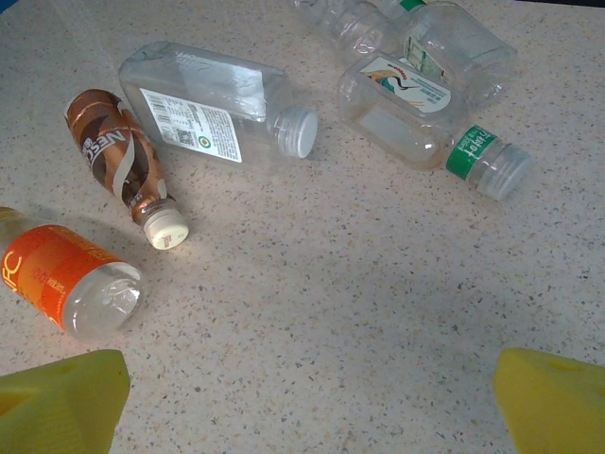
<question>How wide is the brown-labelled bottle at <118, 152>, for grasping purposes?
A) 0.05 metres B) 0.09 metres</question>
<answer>A</answer>
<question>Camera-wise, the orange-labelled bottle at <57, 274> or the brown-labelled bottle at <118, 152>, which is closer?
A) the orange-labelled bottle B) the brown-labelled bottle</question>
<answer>A</answer>
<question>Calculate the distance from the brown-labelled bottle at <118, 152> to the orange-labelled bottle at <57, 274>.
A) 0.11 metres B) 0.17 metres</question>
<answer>A</answer>
